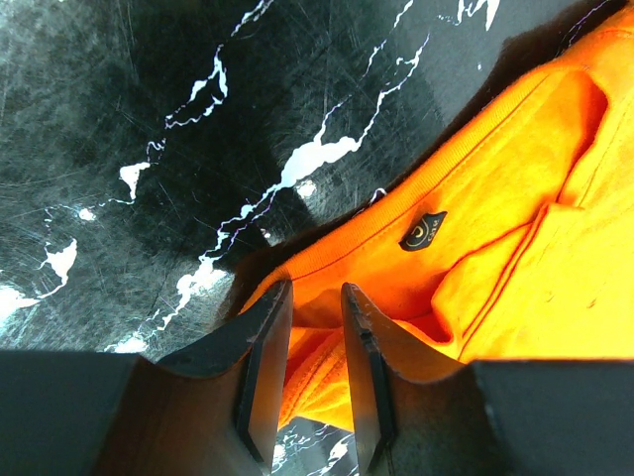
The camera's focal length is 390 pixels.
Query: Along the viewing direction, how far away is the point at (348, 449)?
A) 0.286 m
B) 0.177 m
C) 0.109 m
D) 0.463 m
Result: A) 0.286 m
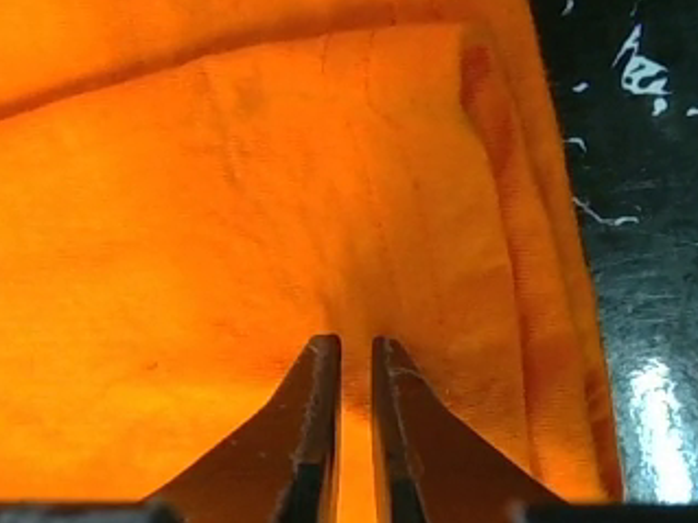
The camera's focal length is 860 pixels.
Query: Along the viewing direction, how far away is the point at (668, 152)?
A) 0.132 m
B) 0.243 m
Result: A) 0.132 m
